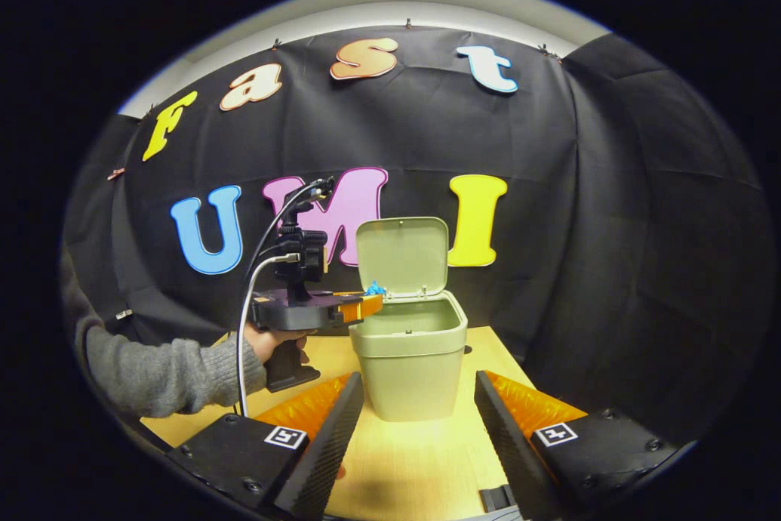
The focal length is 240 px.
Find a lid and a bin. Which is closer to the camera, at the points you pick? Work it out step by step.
Lid: at (401, 244), depth: about 49.4 cm
Bin: at (410, 338), depth: about 35.7 cm
Comparison: 35.7 < 49.4
Closer: bin
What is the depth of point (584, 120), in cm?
46.9
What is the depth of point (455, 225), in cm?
65.2
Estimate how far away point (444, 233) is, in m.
0.490
